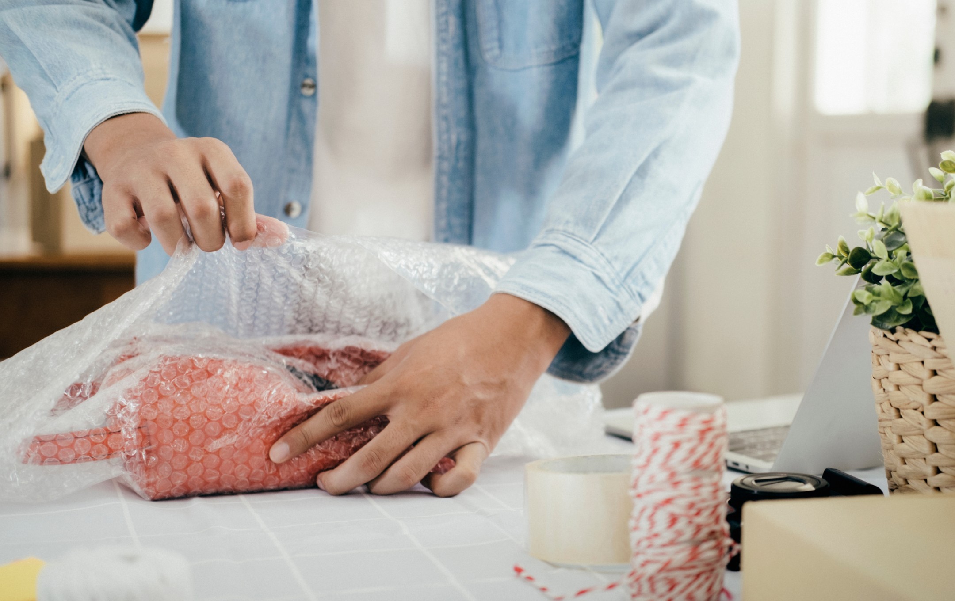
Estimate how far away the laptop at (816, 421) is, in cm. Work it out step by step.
Endpoints: (618, 434), (868, 315)
Real size ~ 21.9 cm
Apparent size = sqrt((868 - 618)**2 + (434 - 315)**2) = 277 px
Focal length ~ 780 px
Distance from the camera = focal length * real size / apparent size = 780 * 21.9 / 277 = 61.7 cm
